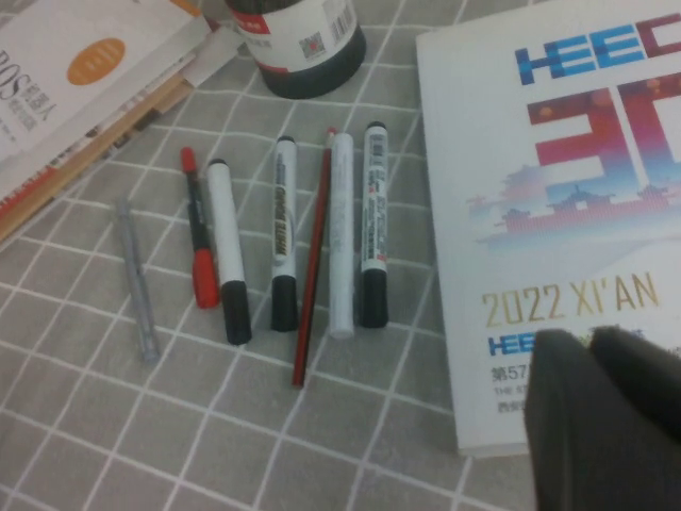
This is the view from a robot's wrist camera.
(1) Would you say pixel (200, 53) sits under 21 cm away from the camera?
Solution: no
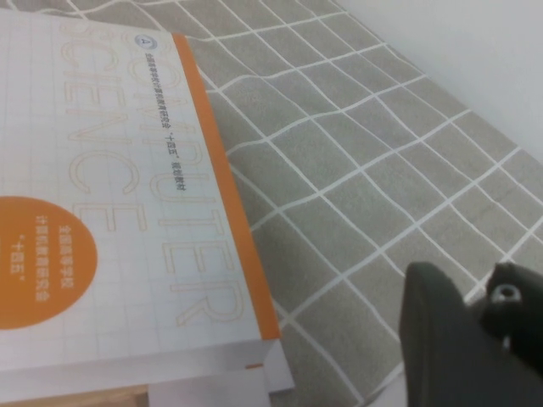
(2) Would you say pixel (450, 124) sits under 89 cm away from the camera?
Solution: yes
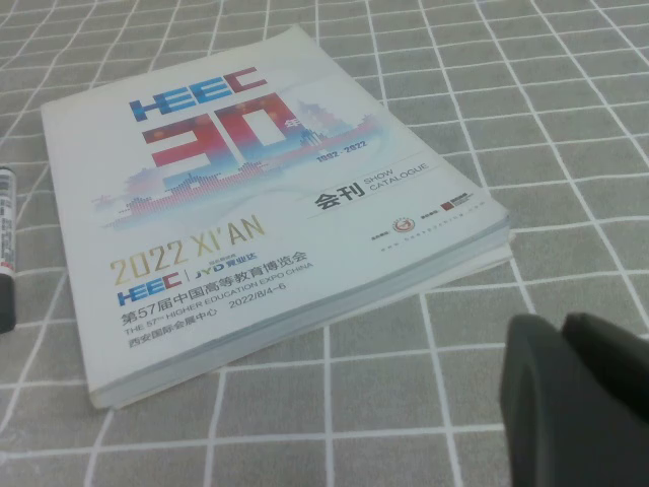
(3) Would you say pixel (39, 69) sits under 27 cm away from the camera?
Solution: no
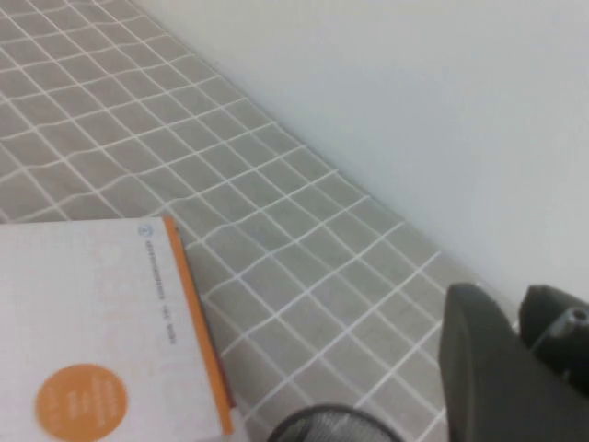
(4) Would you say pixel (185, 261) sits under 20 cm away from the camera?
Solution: no
